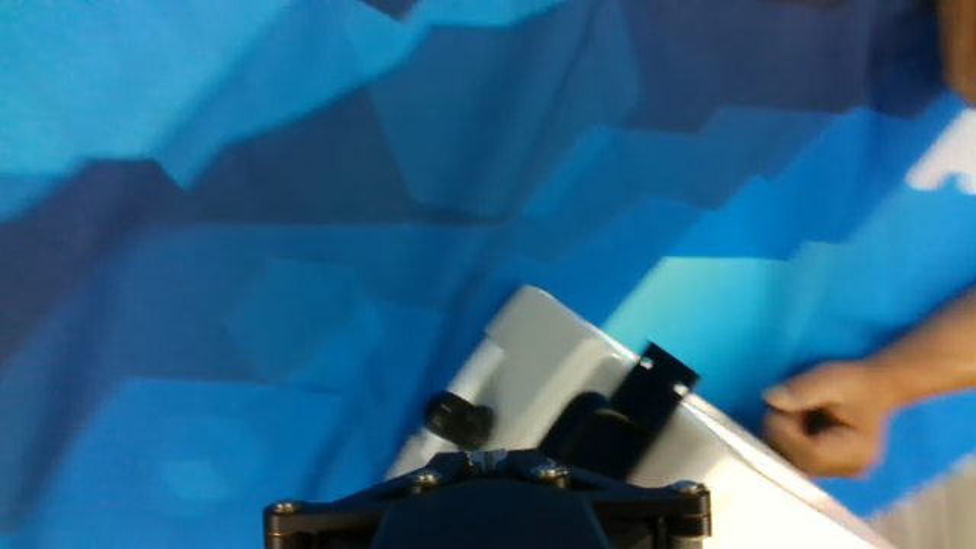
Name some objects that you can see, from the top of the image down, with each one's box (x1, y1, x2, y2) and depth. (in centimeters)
black metal bracket: [540, 343, 698, 480]; 31.7 cm
black round knob: [425, 392, 494, 451]; 37.7 cm

